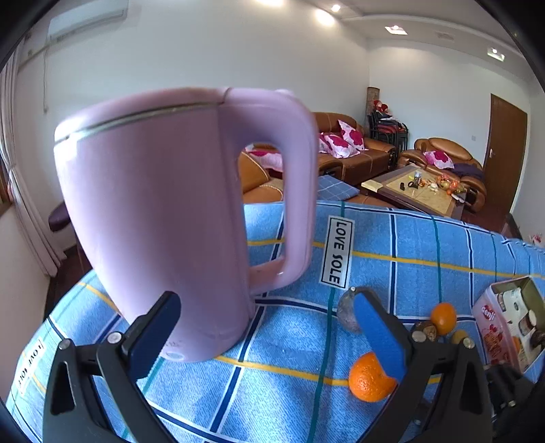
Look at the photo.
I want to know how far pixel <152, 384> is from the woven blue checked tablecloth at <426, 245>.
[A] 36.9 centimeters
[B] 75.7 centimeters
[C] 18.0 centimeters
[A] 36.9 centimeters
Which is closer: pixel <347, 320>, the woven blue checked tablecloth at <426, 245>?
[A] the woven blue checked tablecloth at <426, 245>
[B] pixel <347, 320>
[B] pixel <347, 320>
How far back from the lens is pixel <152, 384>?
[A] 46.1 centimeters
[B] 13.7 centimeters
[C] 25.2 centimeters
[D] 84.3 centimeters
[B] 13.7 centimeters
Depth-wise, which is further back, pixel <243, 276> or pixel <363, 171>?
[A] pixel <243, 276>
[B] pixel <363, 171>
[B] pixel <363, 171>
